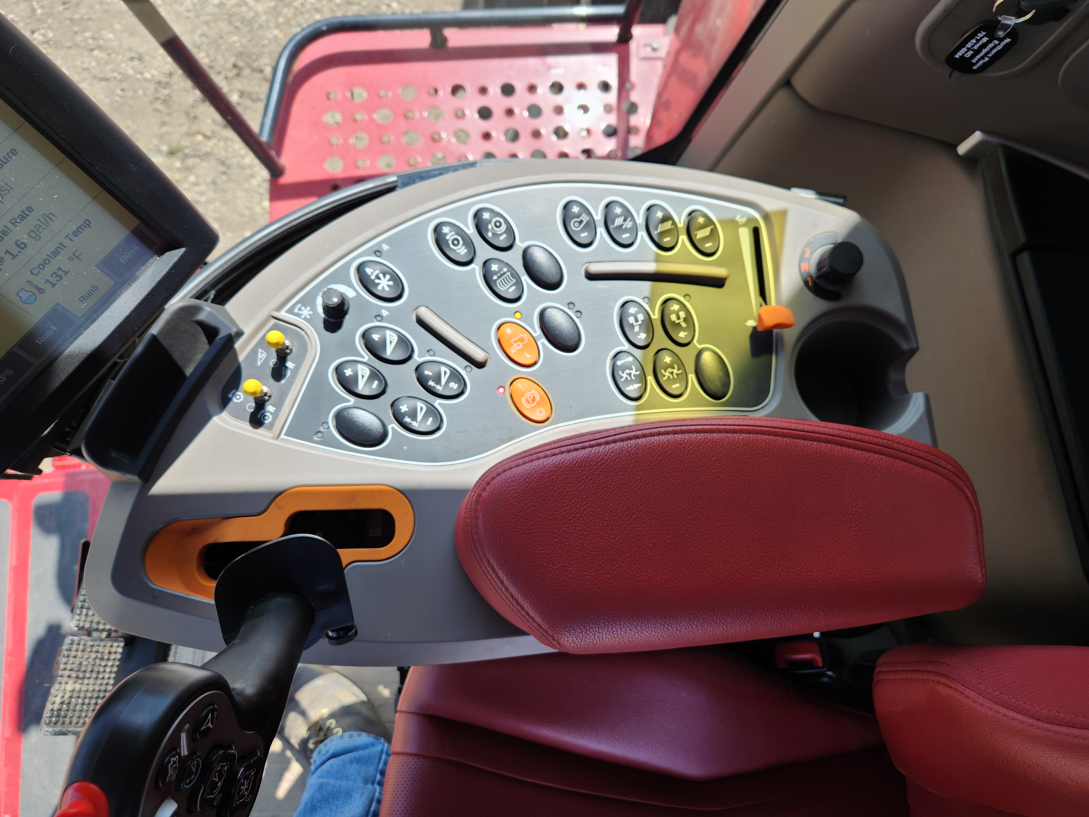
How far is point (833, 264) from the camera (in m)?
0.531
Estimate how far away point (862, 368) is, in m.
0.530
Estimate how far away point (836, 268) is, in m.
0.531
